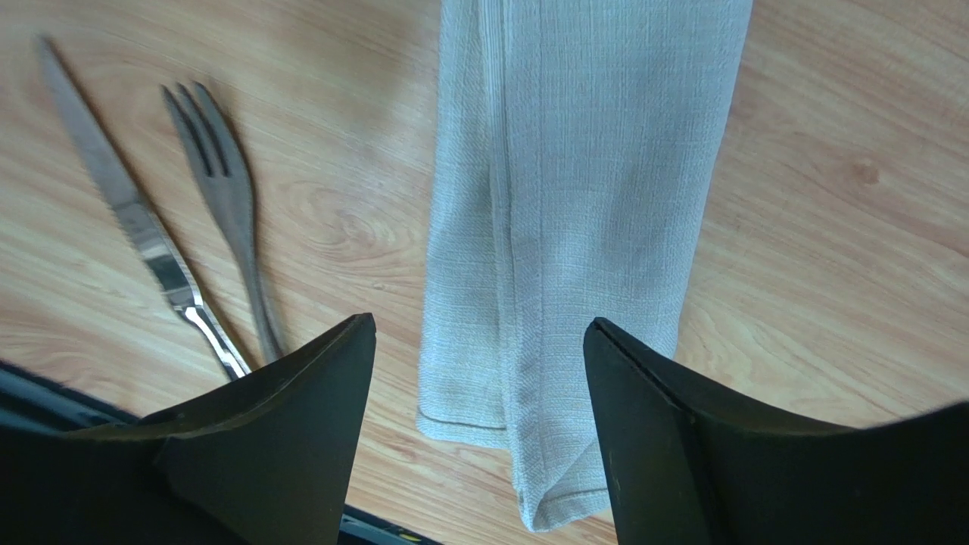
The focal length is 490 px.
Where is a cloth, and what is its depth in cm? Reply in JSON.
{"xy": [587, 91], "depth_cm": 13.9}
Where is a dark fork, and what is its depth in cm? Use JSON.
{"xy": [216, 161], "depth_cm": 18.4}
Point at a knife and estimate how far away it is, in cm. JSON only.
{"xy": [126, 199], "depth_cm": 20.1}
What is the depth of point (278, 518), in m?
0.082
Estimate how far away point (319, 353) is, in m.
0.112
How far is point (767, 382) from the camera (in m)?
0.194
